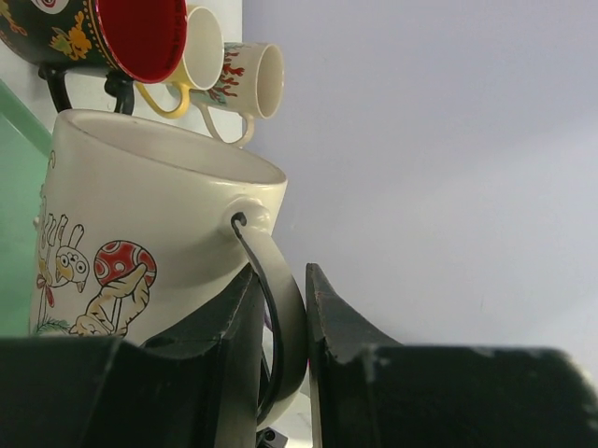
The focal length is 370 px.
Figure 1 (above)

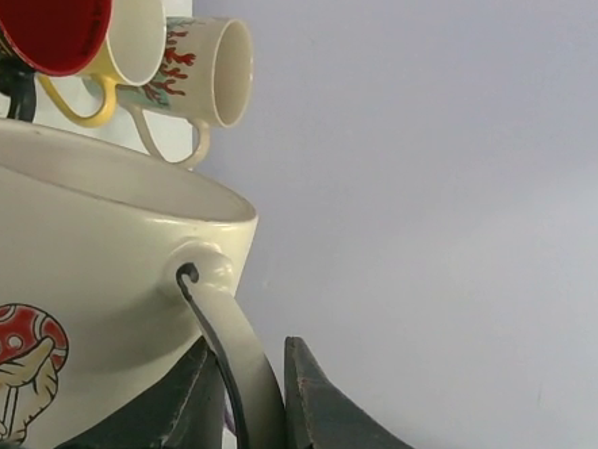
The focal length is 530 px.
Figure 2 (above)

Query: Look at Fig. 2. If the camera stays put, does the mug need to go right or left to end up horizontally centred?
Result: right
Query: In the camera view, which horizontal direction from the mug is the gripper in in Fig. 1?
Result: right
